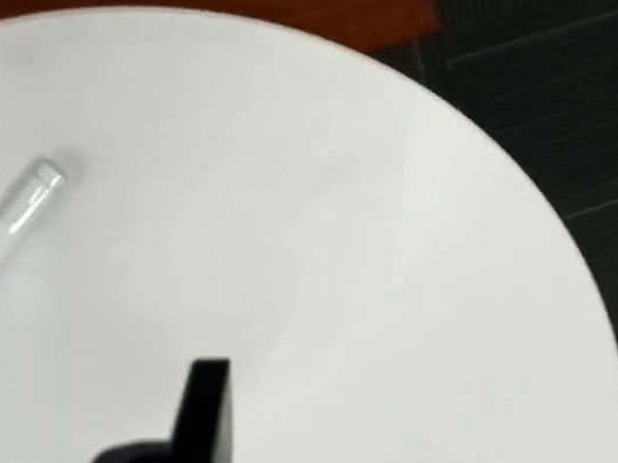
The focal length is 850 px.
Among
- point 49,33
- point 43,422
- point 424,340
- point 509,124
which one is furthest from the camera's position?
point 509,124

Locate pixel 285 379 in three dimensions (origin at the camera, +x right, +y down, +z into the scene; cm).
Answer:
(-1.3, 8.4, 47.5)

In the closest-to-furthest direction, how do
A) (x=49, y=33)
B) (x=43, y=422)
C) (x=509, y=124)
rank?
(x=49, y=33) → (x=43, y=422) → (x=509, y=124)

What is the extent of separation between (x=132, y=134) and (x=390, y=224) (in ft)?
0.488

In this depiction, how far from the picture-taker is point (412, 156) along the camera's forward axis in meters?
0.469

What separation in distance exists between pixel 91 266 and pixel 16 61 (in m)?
0.105

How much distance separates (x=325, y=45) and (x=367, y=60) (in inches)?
0.95

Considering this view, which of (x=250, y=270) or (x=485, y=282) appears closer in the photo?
(x=250, y=270)

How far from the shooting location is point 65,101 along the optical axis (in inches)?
16.31

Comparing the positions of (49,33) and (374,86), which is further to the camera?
(374,86)

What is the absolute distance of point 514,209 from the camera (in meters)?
0.489

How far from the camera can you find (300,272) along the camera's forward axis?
465 millimetres

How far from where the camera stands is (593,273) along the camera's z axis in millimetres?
1430

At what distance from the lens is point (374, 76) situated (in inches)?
17.87

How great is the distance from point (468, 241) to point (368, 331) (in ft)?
0.254

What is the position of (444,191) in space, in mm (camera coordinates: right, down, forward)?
(76, -22, 477)

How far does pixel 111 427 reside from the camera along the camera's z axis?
452 millimetres

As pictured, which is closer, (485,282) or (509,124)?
(485,282)

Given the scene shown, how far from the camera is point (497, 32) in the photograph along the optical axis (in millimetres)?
1319

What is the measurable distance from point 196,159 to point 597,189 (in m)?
1.106

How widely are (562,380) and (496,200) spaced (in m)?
0.128

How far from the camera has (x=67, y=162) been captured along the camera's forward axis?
42.1 cm

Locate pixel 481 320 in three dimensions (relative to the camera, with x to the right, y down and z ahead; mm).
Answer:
(102, 53, 501)
